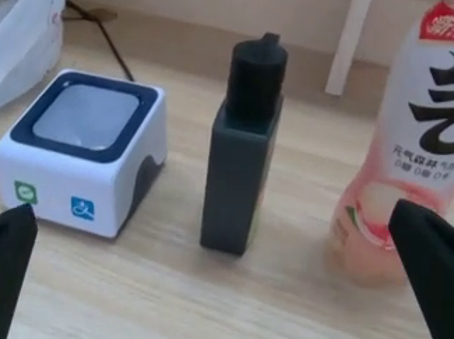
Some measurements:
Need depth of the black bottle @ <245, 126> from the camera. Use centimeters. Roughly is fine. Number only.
27
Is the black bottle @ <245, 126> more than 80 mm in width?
no
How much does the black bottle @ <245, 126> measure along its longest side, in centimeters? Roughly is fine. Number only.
14
